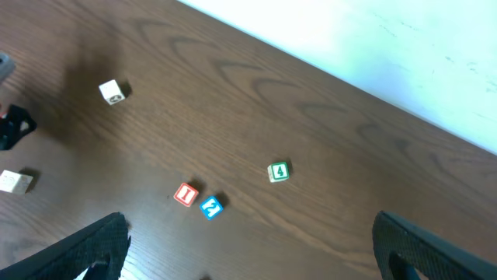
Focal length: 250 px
**If I'm looking through this camera, how far away is the block at x=185, y=194? Round it.**
Approx. 43 cm.

**What's the camera's distance to the cube at x=278, y=172? Round it.**
Approx. 45 cm.

**How wide does the hand have to open to take the block at x=185, y=194? Round it.**
Approx. 3 cm.

